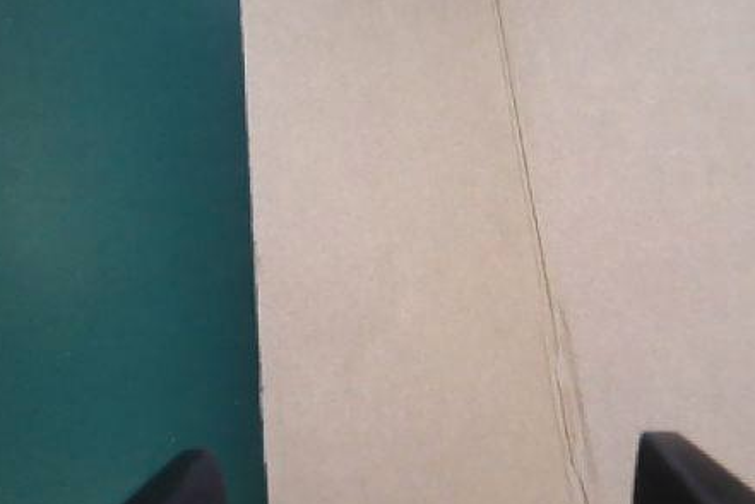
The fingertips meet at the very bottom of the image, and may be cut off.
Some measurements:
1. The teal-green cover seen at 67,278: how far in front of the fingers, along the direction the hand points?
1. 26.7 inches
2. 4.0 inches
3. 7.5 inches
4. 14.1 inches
3
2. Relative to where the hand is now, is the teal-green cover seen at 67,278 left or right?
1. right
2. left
2
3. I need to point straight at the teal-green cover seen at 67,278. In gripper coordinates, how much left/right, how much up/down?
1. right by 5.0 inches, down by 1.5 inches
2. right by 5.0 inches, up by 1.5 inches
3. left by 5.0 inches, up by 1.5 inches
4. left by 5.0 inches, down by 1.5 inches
4
